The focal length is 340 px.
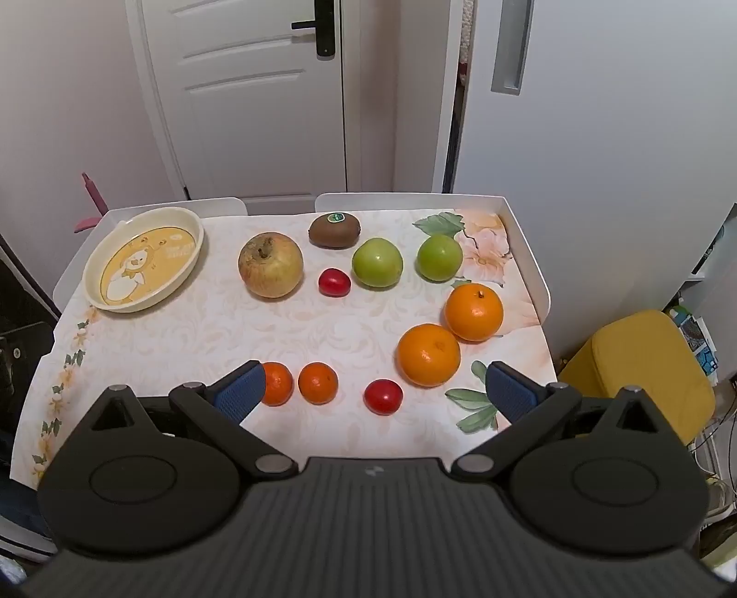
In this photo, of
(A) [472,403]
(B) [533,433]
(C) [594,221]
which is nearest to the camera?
(B) [533,433]

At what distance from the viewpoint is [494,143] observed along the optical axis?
0.47m

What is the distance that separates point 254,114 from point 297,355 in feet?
3.82

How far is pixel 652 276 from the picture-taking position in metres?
0.73

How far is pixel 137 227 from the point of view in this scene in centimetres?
44.2

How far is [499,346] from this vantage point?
1.108 ft

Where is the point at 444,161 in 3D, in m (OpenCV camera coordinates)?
(0.110, -0.189, 0.501)

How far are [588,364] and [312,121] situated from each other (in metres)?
1.23

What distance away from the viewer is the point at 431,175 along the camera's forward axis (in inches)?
21.16

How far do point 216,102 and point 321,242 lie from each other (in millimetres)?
1086

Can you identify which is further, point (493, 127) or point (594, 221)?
point (594, 221)

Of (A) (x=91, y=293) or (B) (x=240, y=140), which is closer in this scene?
(A) (x=91, y=293)

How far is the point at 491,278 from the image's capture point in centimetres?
40.4

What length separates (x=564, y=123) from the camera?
43.9 centimetres

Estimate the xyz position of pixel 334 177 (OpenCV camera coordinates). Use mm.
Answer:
(-167, -447, 1399)

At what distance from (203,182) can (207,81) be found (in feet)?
1.58

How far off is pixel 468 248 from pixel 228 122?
1.18m

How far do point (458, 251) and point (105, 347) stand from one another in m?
0.45

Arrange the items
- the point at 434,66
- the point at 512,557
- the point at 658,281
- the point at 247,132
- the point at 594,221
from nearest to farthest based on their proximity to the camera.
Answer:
the point at 512,557
the point at 434,66
the point at 594,221
the point at 658,281
the point at 247,132

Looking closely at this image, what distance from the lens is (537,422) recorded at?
0.220ft

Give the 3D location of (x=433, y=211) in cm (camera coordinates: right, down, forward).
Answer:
(8.5, -10.2, 47.4)

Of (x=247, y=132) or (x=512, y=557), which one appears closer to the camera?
(x=512, y=557)

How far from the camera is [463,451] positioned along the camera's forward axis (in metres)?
0.27
